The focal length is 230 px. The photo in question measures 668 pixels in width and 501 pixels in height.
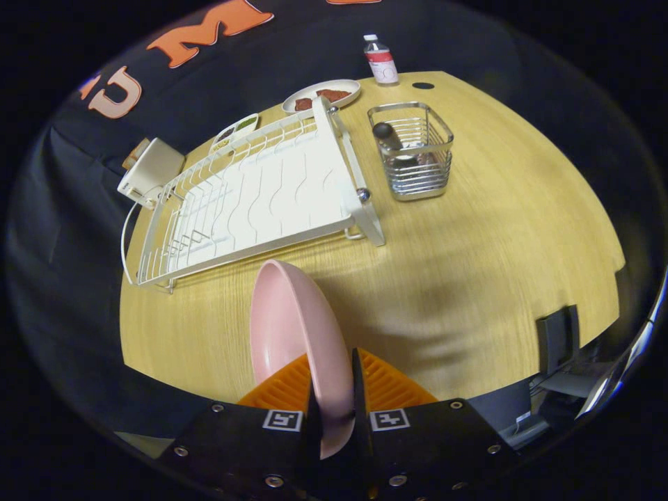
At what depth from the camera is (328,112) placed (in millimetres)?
190

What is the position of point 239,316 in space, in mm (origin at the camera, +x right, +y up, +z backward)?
(-123, -98, -268)

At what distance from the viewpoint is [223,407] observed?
2.29 inches

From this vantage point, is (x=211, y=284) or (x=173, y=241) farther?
(x=173, y=241)

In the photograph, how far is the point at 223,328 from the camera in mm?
273

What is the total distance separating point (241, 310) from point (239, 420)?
236 millimetres

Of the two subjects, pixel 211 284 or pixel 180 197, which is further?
pixel 180 197

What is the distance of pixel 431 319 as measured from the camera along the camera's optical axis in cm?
18.9

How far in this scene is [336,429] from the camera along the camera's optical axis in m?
0.075

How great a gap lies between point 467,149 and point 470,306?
24.5cm

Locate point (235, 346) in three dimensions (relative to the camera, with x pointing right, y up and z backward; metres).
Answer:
(-0.130, -0.143, -0.255)

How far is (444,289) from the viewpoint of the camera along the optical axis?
0.196 meters

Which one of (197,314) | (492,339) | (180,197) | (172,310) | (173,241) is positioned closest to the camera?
(492,339)

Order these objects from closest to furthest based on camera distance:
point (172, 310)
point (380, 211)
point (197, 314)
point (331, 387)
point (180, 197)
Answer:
point (331, 387)
point (380, 211)
point (197, 314)
point (172, 310)
point (180, 197)

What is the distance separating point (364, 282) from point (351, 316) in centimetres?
4.2

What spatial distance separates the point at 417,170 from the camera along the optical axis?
0.207 m

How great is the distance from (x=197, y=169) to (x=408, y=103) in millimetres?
385

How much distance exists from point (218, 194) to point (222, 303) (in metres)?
0.242

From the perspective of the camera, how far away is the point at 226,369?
0.248m

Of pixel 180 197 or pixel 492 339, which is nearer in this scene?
pixel 492 339

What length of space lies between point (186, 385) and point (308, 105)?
700 millimetres

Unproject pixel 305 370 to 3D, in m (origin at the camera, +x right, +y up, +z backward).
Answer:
(-0.015, -0.074, -0.107)

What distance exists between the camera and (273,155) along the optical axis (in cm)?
36.7
